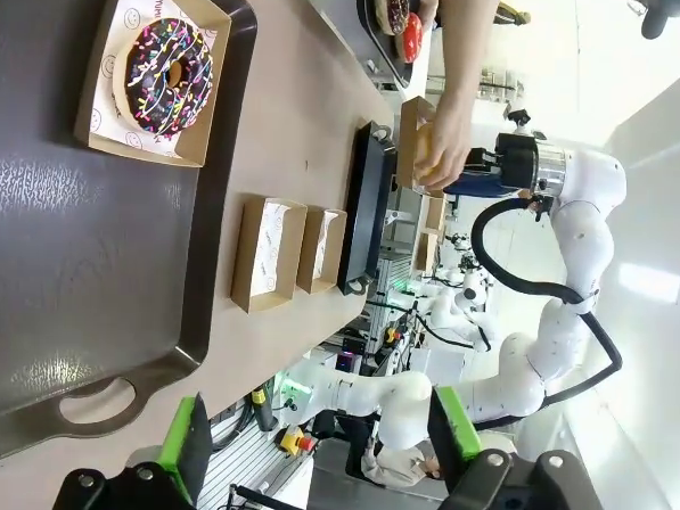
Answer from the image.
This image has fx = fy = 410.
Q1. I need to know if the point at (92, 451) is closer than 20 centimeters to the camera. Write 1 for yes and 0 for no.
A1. 0

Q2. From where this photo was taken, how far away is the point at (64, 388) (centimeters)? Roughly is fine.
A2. 26 centimeters

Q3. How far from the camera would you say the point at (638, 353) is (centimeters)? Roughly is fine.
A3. 247 centimeters

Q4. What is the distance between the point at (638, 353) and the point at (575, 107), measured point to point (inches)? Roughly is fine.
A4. 113 inches

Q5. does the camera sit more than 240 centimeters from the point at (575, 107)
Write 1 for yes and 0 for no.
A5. 1

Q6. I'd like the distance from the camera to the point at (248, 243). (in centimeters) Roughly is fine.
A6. 49 centimeters

